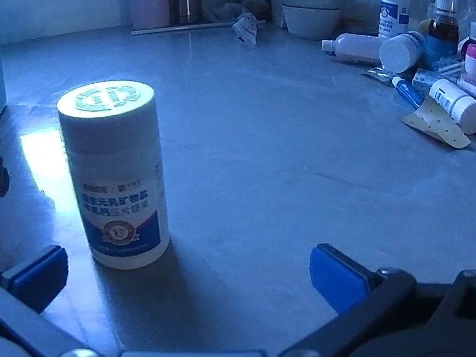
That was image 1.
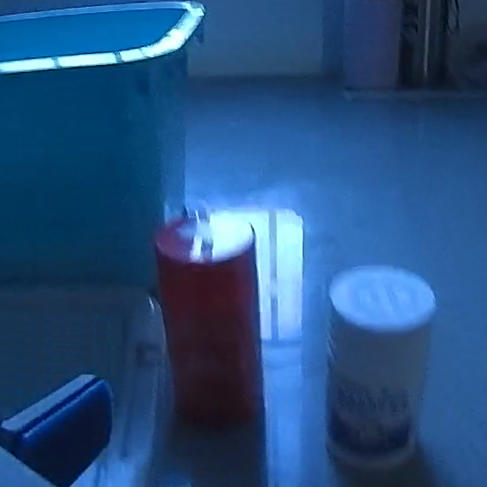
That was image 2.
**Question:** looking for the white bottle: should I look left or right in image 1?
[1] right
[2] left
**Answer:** 2

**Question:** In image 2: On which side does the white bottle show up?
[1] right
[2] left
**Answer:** 1

